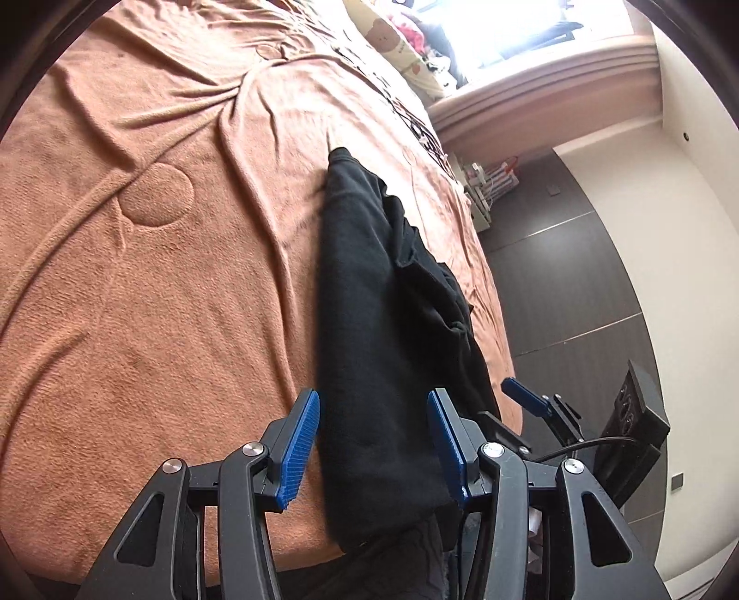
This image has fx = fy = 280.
- Taking 3.7 cm as the threshold, is the surface at x=221, y=480 beyond it from the camera?
- yes
- Depth reading at the black garment at pixel x=370, y=296 in centimeters?
- Depth: 23 cm.
- Which is nearer in depth, the surface at x=561, y=305 or the surface at x=248, y=209?
- The surface at x=248, y=209.
- Where in the image do you see a brown bedspread, and how far from the camera (in centimeters)?
- x=139, y=286, 12 cm
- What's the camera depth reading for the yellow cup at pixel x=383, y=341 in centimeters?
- No yellow cup in view, so I can't say.
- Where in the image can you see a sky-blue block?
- This image doesn't seem to have a sky-blue block in it.
